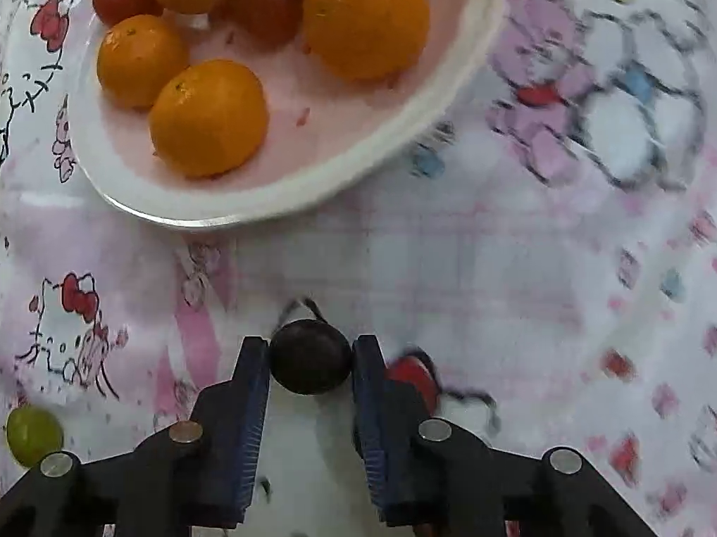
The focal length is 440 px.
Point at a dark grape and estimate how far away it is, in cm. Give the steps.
Location: (310, 357)
Edge pixels: (308, 318), (314, 394)
Span in the image = √((314 − 308)² + (394 − 318)²) = 76 px
True span ≈ 2.2 cm
Depth = focal length × true span ÷ span in the image = 440 × 2.2 ÷ 76 = 12.7 cm
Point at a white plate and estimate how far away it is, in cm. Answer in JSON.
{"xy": [339, 131], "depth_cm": 14.5}
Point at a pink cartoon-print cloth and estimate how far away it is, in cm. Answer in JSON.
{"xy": [573, 264], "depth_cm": 10.8}
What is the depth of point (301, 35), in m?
0.17
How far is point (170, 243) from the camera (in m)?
0.17
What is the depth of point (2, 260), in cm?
20.8
